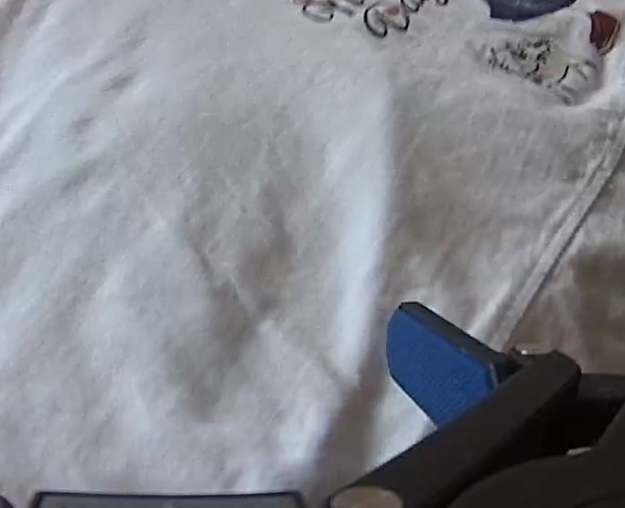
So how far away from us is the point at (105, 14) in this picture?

27.7 centimeters

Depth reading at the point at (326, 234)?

21.0 centimeters

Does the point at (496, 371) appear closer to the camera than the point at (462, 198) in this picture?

yes

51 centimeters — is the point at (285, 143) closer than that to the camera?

yes

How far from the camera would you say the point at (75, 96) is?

23.7 centimeters

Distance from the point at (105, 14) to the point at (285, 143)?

11.2 centimeters

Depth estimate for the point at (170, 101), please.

24.1 centimeters

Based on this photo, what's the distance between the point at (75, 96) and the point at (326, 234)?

10.9 centimeters

